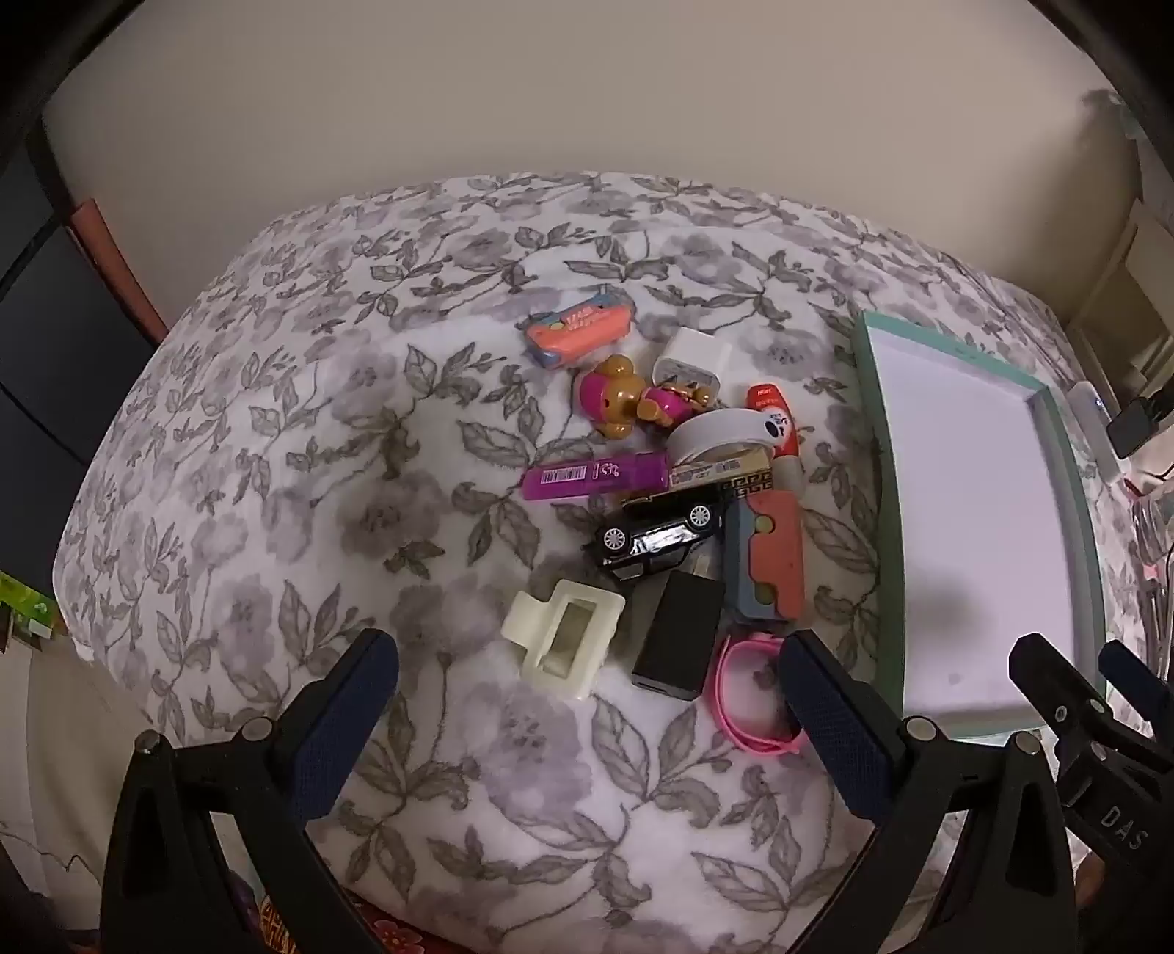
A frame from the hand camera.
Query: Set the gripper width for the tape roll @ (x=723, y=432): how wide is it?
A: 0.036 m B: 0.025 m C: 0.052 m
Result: B
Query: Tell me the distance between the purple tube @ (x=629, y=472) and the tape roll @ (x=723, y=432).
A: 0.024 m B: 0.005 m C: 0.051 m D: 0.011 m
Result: C
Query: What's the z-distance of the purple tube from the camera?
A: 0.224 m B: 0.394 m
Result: A
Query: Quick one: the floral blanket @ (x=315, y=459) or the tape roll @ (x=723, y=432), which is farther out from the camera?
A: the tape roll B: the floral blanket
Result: B
